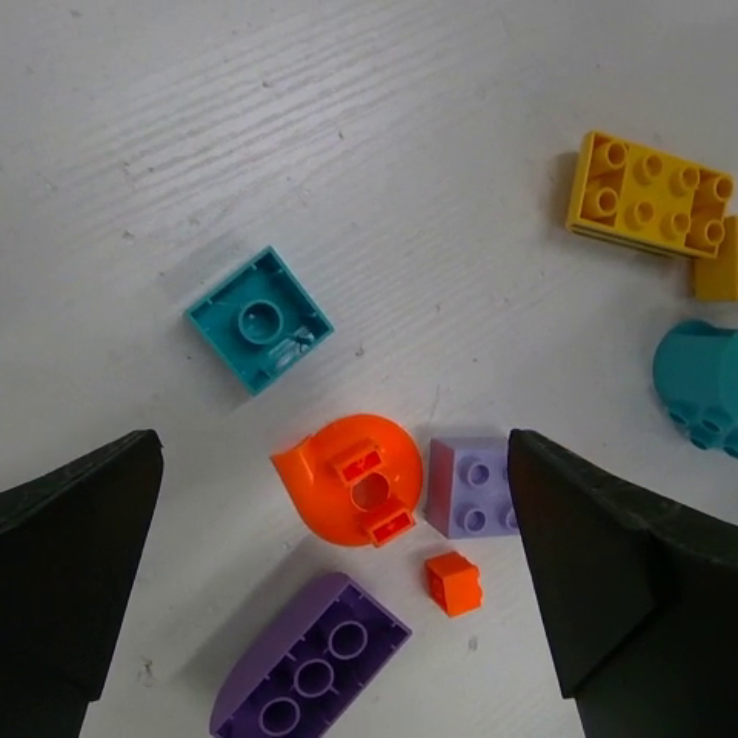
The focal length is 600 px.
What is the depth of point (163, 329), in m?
0.188
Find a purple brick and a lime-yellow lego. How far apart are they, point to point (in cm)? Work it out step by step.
Purple brick: pixel (323, 649), depth ≈ 19.4 cm
Lime-yellow lego: pixel (644, 199), depth ≈ 20.6 cm
Difference across the image ≈ 18.6 cm
Depth difference = 20.6 - 19.4 = 1.2 cm
Distance = sqrt(difference across the image^2 + depth difference^2) = sqrt(18.6^2 + 1.2^2) = 18.6 cm
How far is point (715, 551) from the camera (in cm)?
7.2
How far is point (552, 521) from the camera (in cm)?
11.4
